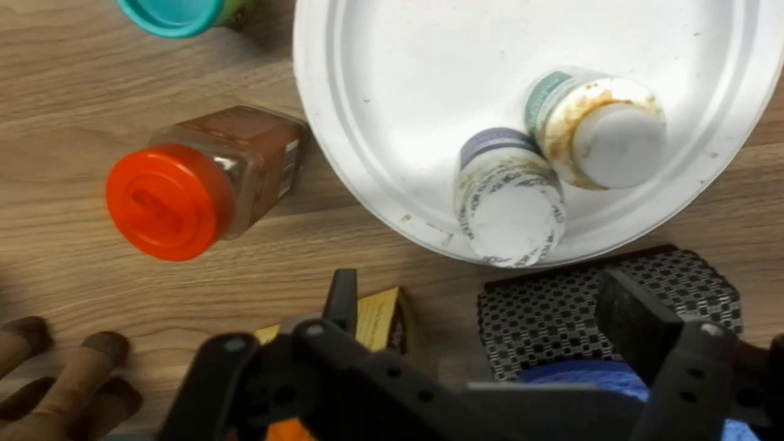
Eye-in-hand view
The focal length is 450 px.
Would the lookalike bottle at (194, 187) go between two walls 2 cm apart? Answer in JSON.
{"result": false}
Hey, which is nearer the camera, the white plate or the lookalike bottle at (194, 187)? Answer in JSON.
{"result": "lookalike bottle"}
